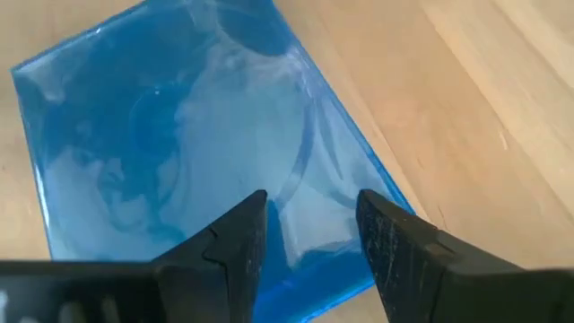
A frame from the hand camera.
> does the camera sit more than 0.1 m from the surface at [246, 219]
nope
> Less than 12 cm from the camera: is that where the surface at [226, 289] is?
yep
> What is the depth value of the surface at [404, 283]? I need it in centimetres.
7.6 cm
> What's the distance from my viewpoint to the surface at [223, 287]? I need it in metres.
0.061 m
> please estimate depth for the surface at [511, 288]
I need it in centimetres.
4.3 cm
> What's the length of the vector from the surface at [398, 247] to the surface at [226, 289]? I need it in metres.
0.046 m
